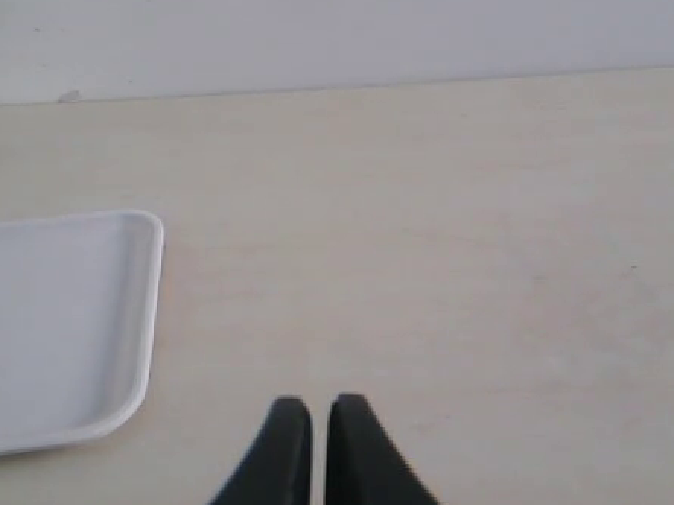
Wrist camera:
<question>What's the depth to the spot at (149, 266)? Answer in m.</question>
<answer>Roughly 0.433m from the viewpoint.</answer>
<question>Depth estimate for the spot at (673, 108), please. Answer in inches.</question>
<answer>Roughly 22.6in from the viewpoint.</answer>
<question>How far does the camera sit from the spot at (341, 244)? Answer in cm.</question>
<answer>Its depth is about 44.6cm.</answer>
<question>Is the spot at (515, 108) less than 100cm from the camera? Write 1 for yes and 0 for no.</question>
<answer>1</answer>
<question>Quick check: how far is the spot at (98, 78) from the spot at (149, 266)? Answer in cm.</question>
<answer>About 27.3cm apart.</answer>
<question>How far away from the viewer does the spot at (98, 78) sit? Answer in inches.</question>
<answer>That's 25.1in.</answer>
